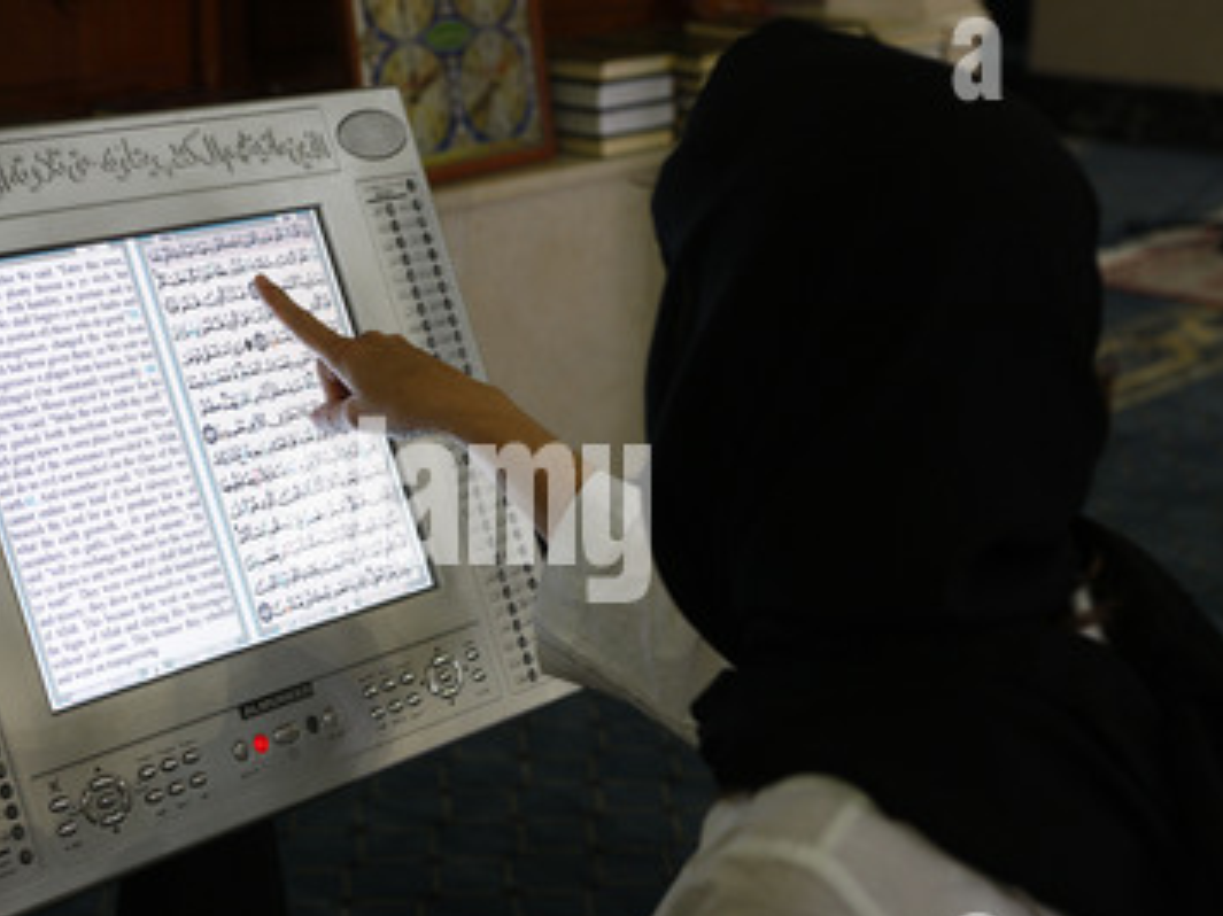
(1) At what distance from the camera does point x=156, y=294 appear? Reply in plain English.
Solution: Estimated at 1.91 metres.
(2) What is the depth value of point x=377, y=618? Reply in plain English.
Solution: Estimated at 1.98 metres.
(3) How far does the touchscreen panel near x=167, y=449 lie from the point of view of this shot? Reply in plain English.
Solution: I'd say 1.89 metres.
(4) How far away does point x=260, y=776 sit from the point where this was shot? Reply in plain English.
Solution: 1.89 metres from the camera.
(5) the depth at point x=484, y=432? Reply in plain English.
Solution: Depth: 1.87 metres.
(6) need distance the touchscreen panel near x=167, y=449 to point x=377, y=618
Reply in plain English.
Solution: Somewhere around 0.22 metres.
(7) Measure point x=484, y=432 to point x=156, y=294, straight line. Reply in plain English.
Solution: About 0.27 metres apart.
